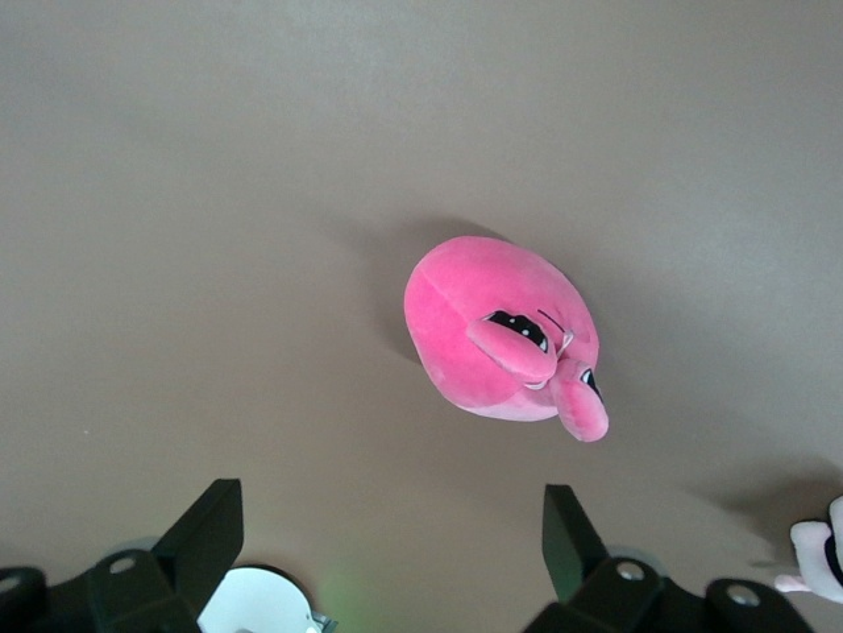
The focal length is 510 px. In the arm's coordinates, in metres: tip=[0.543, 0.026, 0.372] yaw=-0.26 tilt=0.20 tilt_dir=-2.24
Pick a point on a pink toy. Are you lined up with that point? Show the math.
Pink toy: at (494, 336)
Going straight down, the gripper lands at: (437, 311)
Error right in the image ≈ 0.043 m
Error up in the image ≈ 0.001 m
Image right, in the arm's axes = (cos(yaw), sin(yaw)) = (cos(-0.26), sin(-0.26)) = (0.966, -0.257)
Image up, in the arm's axes = (-sin(yaw), cos(yaw)) = (0.257, 0.966)
Move = error right * image right + error up * image up = 0.043 * (0.966, -0.257) + 0.001 * (0.257, 0.966) = (0.042, -0.010) m
New position = tip + move = (0.543, 0.026) + (0.042, -0.010) = (0.585, 0.016) m
Distance to move = sqrt(0.042^2 + (-0.010)^2) = 0.043 m
Lined up (within 0.02 m)? 0.043 >= 0.02, so no
